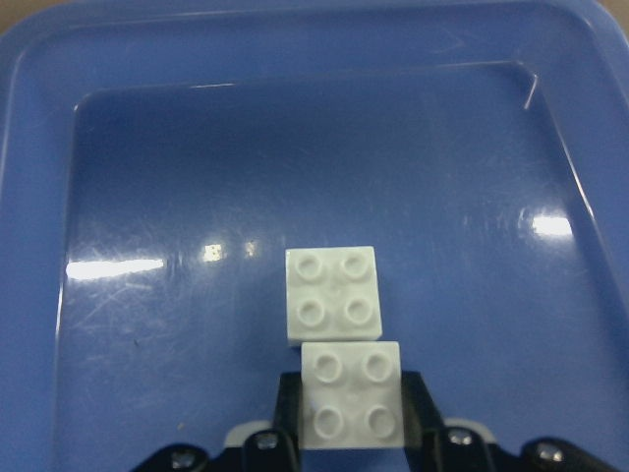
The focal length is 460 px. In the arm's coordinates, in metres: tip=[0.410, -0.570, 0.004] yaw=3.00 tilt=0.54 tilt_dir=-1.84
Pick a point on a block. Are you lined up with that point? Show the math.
Block: at (350, 379)
Where the gripper would land: (350, 400)
Offset right in the picture ≈ -0.003 m
Offset up in the picture ≈ 0.005 m
Picture right, in the arm's axes = (cos(yaw), sin(yaw)) = (cos(3.00), sin(3.00)) = (-0.990, 0.141)
Picture up, in the arm's axes = (-sin(yaw), cos(yaw)) = (-0.141, -0.990)
Move = offset right × picture right + offset up × picture up = -0.003 × (-0.990, 0.141) + 0.005 × (-0.141, -0.990) = (0.002, -0.005) m
Goal = tip + move = (0.410, -0.570) + (0.002, -0.005) = (0.412, -0.575) m
Length of the move = √(0.002² + (-0.005)²) = 0.005 m
Lined up (within 0.02 m)? 0.005 < 0.02, so yes
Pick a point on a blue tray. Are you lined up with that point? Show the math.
Blue tray: at (189, 140)
Where the gripper would land: (350, 400)
Offset right in the picture ≈ -0.066 m
Offset up in the picture ≈ 0.108 m
Picture right, in the arm's axes = (cos(yaw), sin(yaw)) = (cos(3.00), sin(3.00)) = (-0.990, 0.141)
Picture up, in the arm's axes = (-sin(yaw), cos(yaw)) = (-0.141, -0.990)
Move = offset right × picture right + offset up × picture up = -0.066 × (-0.990, 0.141) + 0.108 × (-0.141, -0.990) = (0.050, -0.116) m
Goal = tip + move = (0.410, -0.570) + (0.050, -0.116) = (0.460, -0.686) m
Length of the move = √(0.050² + (-0.116)²) = 0.126 m
Lined up (within 0.02 m)? 0.126 ≥ 0.02, so no
